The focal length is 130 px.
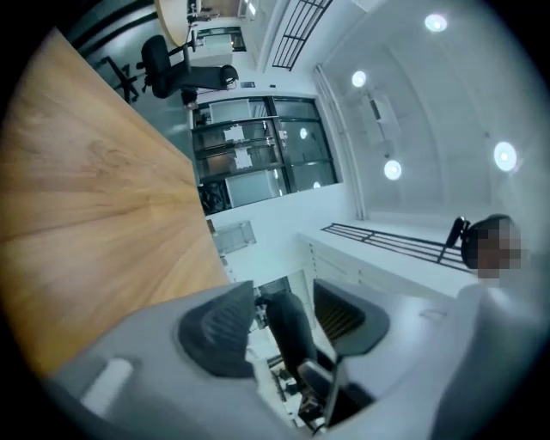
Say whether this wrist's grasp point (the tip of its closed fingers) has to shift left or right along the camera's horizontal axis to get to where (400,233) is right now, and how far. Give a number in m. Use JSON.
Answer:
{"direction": "right", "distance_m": 2.625}

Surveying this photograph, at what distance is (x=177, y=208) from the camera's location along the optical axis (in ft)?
1.366

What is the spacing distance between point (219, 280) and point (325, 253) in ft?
9.035

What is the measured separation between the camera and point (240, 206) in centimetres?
308.7

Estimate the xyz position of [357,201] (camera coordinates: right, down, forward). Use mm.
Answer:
(2562, -541, 3921)

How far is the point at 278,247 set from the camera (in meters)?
3.384

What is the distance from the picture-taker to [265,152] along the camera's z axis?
3446 millimetres

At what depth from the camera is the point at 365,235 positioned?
2481 millimetres

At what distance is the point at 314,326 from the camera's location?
4018mm

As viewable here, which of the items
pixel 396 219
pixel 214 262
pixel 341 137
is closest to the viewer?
pixel 214 262

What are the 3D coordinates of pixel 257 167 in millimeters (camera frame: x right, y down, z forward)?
(-643, -1401, 3408)

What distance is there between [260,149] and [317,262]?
139.11 inches

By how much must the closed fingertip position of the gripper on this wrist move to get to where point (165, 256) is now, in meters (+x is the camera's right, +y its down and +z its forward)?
(-0.316, 0.050, 0.162)

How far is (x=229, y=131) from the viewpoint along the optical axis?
3086 millimetres

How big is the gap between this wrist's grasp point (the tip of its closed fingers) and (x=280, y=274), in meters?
3.679

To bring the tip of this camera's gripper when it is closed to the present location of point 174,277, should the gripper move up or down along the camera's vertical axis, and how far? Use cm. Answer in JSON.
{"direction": "down", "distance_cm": 10.8}

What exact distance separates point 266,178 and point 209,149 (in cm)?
177.8

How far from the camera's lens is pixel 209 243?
0.682 m

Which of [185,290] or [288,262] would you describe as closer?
[185,290]

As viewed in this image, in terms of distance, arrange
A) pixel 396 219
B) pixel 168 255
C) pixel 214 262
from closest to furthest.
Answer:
pixel 168 255
pixel 214 262
pixel 396 219

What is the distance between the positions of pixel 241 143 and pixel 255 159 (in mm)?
610

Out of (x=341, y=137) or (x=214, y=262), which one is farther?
(x=341, y=137)

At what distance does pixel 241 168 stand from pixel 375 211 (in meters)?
4.259

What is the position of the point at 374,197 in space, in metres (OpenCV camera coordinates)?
(2.945, -0.649, 3.545)

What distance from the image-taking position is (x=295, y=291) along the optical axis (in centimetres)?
385.3

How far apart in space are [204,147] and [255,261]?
336.2 centimetres

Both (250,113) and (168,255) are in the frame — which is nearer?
(168,255)
